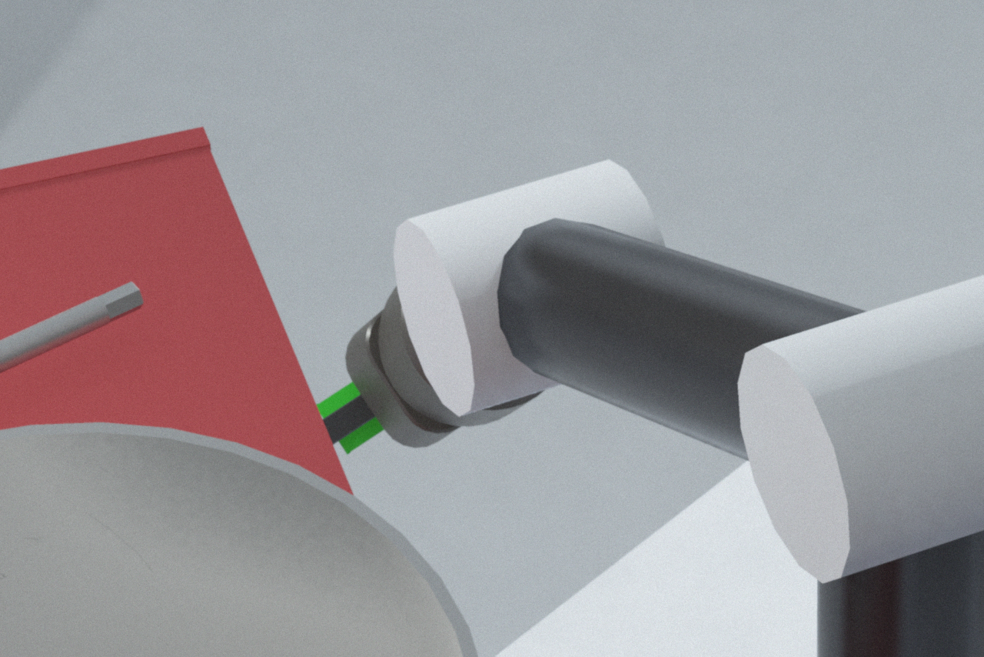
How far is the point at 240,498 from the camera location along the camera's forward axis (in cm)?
92.3

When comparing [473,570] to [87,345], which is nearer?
[87,345]

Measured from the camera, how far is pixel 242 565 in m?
0.94

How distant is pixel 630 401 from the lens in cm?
138.1

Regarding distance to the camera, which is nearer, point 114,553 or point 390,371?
point 114,553

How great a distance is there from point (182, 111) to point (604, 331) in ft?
6.17

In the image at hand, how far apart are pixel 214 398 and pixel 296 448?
27mm

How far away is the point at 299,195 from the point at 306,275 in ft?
0.28

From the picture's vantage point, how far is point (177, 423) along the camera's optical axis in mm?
1056

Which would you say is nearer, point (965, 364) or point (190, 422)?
point (190, 422)

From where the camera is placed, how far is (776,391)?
122.7cm

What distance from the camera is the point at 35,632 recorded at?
95.8cm

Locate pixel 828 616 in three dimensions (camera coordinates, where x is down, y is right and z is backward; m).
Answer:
(0.084, 0.098, -1.274)

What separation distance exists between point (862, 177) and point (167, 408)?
2157mm

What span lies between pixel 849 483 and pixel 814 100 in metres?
2.06

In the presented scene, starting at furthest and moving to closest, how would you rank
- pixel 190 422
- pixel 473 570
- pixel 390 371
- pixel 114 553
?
1. pixel 473 570
2. pixel 390 371
3. pixel 190 422
4. pixel 114 553

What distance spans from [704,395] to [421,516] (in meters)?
1.63

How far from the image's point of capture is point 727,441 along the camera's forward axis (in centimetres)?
131.3

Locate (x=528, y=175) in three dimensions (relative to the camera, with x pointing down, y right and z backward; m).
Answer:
(-0.111, 0.027, -3.186)

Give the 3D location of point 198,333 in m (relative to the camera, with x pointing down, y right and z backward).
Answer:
(0.001, -0.072, -1.078)

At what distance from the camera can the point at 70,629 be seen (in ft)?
3.15

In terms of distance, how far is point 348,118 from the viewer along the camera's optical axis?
10.606ft

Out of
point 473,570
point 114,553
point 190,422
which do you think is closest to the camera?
point 114,553
